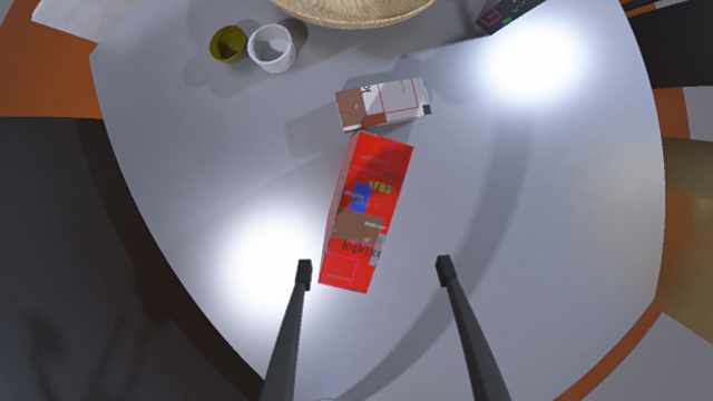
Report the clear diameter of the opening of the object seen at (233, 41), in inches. 2 inches
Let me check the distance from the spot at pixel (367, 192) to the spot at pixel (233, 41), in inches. 12 inches
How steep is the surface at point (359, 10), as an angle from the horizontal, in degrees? 26 deg
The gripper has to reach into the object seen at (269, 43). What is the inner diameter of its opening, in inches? 2 inches
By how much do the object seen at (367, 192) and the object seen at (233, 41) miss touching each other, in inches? 7 inches
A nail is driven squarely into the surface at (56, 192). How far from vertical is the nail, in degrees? 90 deg
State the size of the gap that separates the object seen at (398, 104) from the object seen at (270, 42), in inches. 3 inches
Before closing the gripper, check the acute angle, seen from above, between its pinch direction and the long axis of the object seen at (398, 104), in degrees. 12 deg
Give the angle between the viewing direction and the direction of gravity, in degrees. 12 deg
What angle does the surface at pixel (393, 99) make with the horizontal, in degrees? 0 deg
